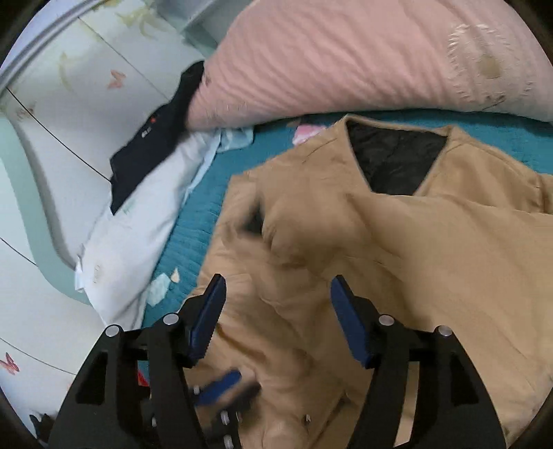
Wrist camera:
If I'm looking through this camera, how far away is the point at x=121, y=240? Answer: 42.2cm
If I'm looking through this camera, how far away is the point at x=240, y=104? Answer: 33.5cm
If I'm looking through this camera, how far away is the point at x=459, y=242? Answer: 13.1cm
